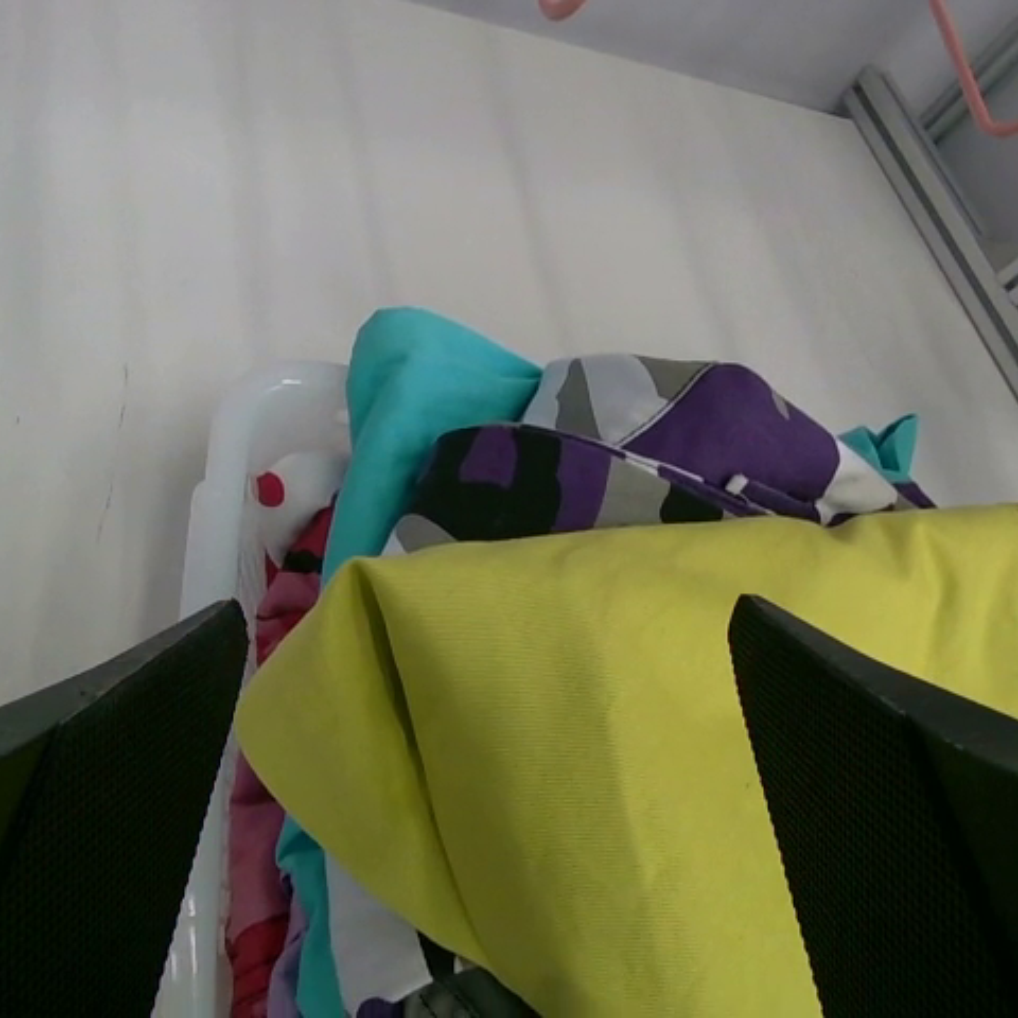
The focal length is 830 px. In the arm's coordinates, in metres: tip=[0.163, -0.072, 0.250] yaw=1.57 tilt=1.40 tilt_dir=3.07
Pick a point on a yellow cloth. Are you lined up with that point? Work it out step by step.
Yellow cloth: pixel (658, 722)
Spot straight below the gripper: (400, 697)
Gap right in the image ≈ 0.060 m
Gap up in the image ≈ -0.005 m
Image right, in the arm's axes = (cos(yaw), sin(yaw)) = (cos(1.57), sin(1.57)) = (0.001, 1.000)
Image up, in the arm's axes = (-sin(yaw), cos(yaw)) = (-1.000, 0.001)
Move = gap right × image right + gap up × image up = 0.060 × (0.001, 1.000) + (-0.005) × (-1.000, 0.001) = (0.005, 0.060) m
New position = tip + move = (0.163, -0.072) + (0.005, 0.060) = (0.168, -0.012) m
Length of the move = √(0.005² + 0.060²) = 0.060 m
Lined up (within 0.02 m)? 0.060 ≥ 0.02, so no
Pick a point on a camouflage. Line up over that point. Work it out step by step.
Camouflage: pixel (658, 425)
Spot straight below the gripper: (400, 697)
Gap right in the image ≈ 0.090 m
Gap up in the image ≈ 0.109 m
Image right, in the arm's axes = (cos(yaw), sin(yaw)) = (cos(1.57), sin(1.57)) = (0.001, 1.000)
Image up, in the arm's axes = (-sin(yaw), cos(yaw)) = (-1.000, 0.001)
Move = gap right × image right + gap up × image up = 0.090 × (0.001, 1.000) + 0.109 × (-1.000, 0.001) = (-0.109, 0.090) m
New position = tip + move = (0.163, -0.072) + (-0.109, 0.090) = (0.054, 0.018) m
Length of the move = √((-0.109)² + 0.090²) = 0.141 m
Lined up before moving (within 0.02 m)? 0.141 ≥ 0.02, so no
